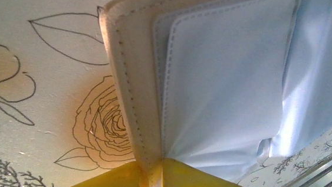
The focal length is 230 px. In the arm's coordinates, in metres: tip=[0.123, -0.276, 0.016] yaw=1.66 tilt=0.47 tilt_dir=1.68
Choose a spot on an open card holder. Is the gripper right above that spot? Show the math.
Open card holder: at (131, 81)
Going straight down, the gripper lands at: (152, 171)
Offset right in the picture ≈ -0.007 m
Offset up in the picture ≈ 0.043 m
Picture right, in the arm's axes = (cos(yaw), sin(yaw)) = (cos(1.66), sin(1.66)) = (-0.089, 0.996)
Picture up, in the arm's axes = (-sin(yaw), cos(yaw)) = (-0.996, -0.089)
Move = offset right × picture right + offset up × picture up = -0.007 × (-0.089, 0.996) + 0.043 × (-0.996, -0.089) = (-0.042, -0.011) m
Target = tip + move = (0.123, -0.276) + (-0.042, -0.011) = (0.081, -0.287) m
Distance to move = √((-0.042)² + (-0.011)²) = 0.043 m
Lined up (within 0.02 m)? 0.043 ≥ 0.02, so no
